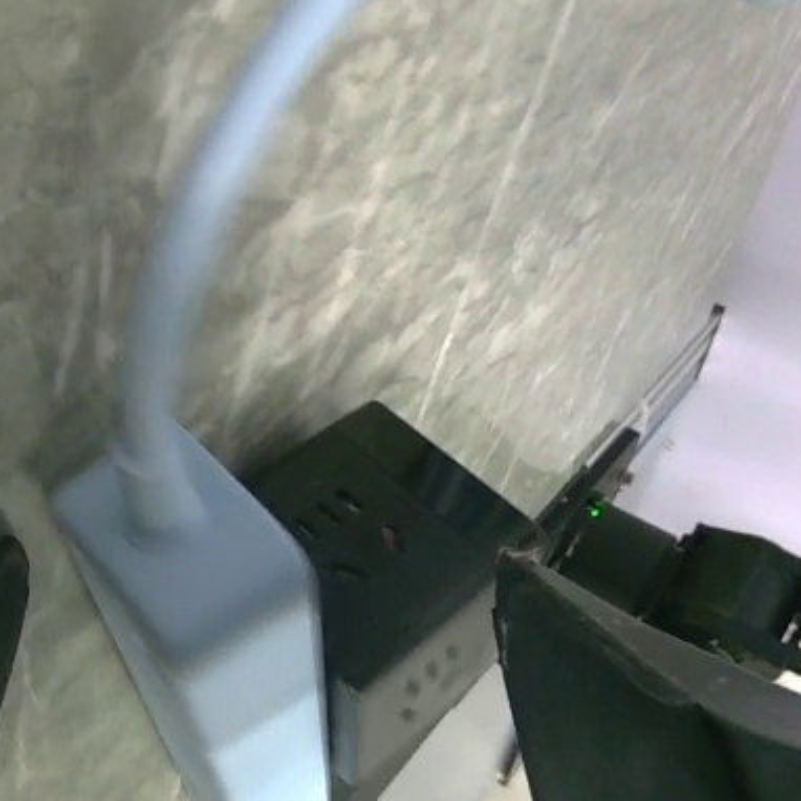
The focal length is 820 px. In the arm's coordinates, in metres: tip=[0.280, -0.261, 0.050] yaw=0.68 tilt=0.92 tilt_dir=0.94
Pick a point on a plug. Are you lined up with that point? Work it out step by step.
Plug: pixel (206, 607)
Where the gripper would land if it went straight down: (109, 479)
Error right in the picture ≈ -0.022 m (measured in the arm's xy plane; from this camera angle, the point appears right of the landing spot)
Error up in the picture ≈ 0.014 m (measured in the arm's xy plane; from this camera angle, the point appears below the landing spot)
Picture right, in the arm's axes = (cos(yaw), sin(yaw)) = (cos(0.68), sin(0.68)) = (0.778, 0.629)
Picture up, in the arm's axes = (-sin(yaw), cos(yaw)) = (-0.629, 0.778)
Move = error right · picture right + error up · picture up = -0.022 · (0.778, 0.629) + 0.014 · (-0.629, 0.778) = (-0.026, -0.003) m
Target = tip + move = (0.280, -0.261) + (-0.026, -0.003) = (0.254, -0.264) m
Distance to move = √((-0.026)² + (-0.003)²) = 0.026 m
Lined up (within 0.02 m)? 0.026 ≥ 0.02, so no
